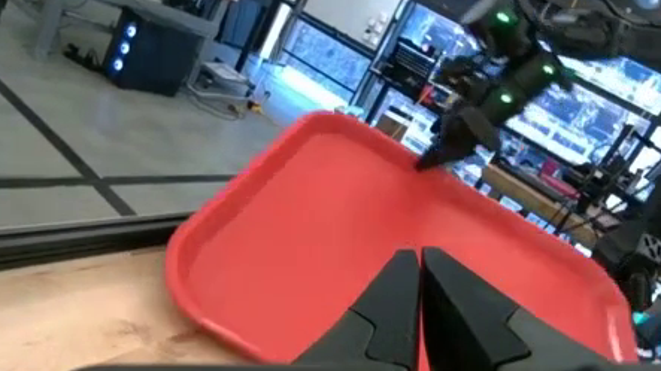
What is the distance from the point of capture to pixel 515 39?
1.712 ft

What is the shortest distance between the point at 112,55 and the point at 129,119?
1.700 feet

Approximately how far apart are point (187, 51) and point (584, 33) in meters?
2.911

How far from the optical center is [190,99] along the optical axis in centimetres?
342.1

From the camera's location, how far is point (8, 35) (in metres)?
2.852

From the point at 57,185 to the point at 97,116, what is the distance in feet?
2.457

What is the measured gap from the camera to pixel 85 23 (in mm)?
3053

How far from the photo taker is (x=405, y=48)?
13.889ft

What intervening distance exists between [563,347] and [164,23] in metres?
3.198

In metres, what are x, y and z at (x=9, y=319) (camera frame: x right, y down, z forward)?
(-0.180, 0.076, 0.288)

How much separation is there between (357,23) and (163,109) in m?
2.173

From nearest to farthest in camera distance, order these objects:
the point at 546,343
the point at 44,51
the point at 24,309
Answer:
the point at 546,343 → the point at 24,309 → the point at 44,51

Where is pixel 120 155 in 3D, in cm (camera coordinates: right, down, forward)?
(-92.8, -13.3, 223.4)

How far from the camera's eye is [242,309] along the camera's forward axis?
0.354m

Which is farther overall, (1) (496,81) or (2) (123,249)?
(1) (496,81)

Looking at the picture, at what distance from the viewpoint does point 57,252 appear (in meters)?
0.352

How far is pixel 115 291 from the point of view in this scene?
34.5cm

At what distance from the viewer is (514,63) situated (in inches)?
21.37

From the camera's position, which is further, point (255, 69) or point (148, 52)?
point (255, 69)

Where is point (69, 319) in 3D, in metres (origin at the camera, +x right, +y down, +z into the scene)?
(-0.157, 0.081, 0.306)

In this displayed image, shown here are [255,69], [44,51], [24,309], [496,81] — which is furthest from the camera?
[255,69]

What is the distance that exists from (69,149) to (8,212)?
0.549m

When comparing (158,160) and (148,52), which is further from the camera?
(148,52)
